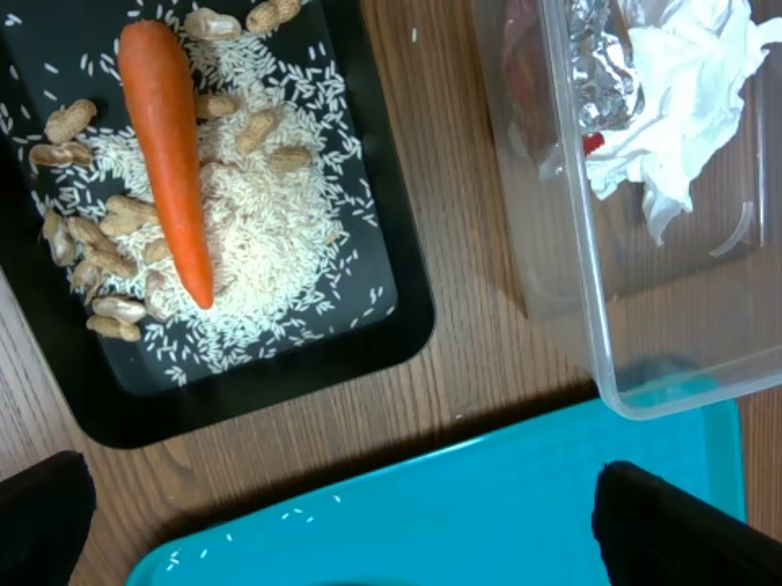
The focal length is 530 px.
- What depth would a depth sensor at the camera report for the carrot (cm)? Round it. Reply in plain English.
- The depth is 23 cm.
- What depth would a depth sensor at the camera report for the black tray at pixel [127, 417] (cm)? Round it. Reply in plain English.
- The depth is 29 cm.
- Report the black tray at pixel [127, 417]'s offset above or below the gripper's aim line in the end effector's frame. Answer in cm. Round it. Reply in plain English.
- The TCP, moving up or down in gripper coordinates to center on the black tray at pixel [127, 417], needs to go 11 cm down.
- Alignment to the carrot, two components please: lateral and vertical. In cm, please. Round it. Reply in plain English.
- 8 cm left and 6 cm up in the gripper frame.
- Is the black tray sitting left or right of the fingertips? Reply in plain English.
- Confirmed: left.
